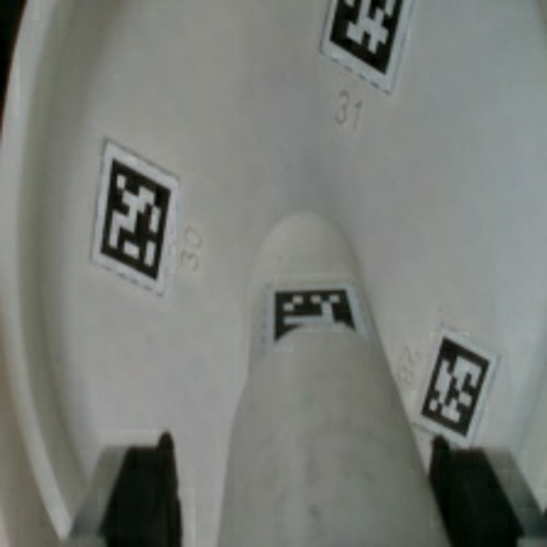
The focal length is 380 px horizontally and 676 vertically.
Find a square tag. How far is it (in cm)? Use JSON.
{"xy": [135, 225], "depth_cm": 13.7}
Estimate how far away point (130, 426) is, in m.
0.152
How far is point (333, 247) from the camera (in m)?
0.131
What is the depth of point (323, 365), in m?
0.078
